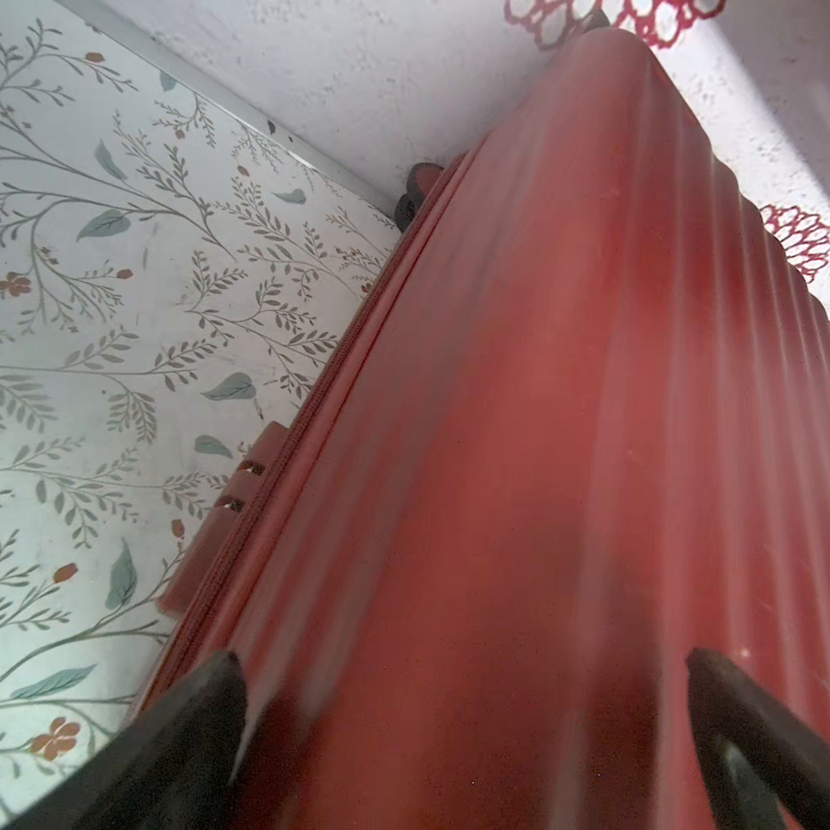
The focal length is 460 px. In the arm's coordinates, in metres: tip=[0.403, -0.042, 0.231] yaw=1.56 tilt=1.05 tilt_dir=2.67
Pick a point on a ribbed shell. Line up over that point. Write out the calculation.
Ribbed shell: pixel (565, 431)
Where the gripper would land: (480, 673)
Error right in the image ≈ 0.022 m
Error up in the image ≈ 0.053 m
Image right, in the arm's axes = (cos(yaw), sin(yaw)) = (cos(1.56), sin(1.56)) = (0.011, 1.000)
Image up, in the arm's axes = (-sin(yaw), cos(yaw)) = (-1.000, 0.011)
Move = error right × image right + error up × image up = 0.022 × (0.011, 1.000) + 0.053 × (-1.000, 0.011) = (-0.053, 0.023) m
New position = tip + move = (0.403, -0.042) + (-0.053, 0.023) = (0.350, -0.019) m
Length of the move = √((-0.053)² + 0.023²) = 0.058 m
Already lined up (within 0.02 m)? 0.058 ≥ 0.02, so no
